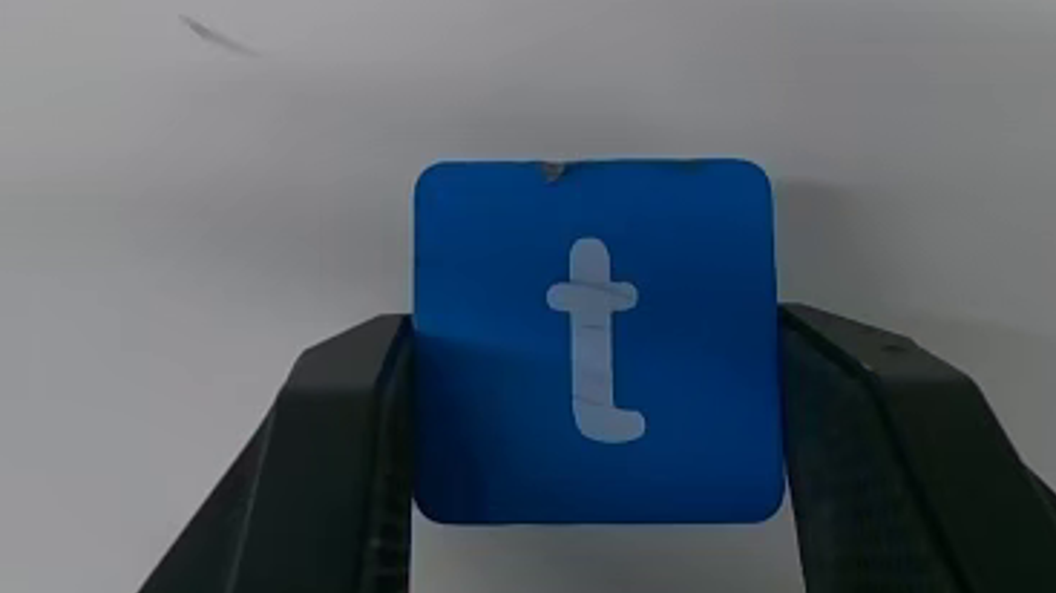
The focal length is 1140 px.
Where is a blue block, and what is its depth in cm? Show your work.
Pixel: (594, 300)
Edges: (415, 342), (775, 342)
Apparent size = 775 - 415 = 360 px
Physical size: about 3.0 cm
Distance = focal length * physical size / apparent size = 1140 * 3.0 / 360 = 9.5 cm
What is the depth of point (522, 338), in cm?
9.4
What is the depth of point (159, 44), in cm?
13.1
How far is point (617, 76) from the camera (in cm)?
12.7
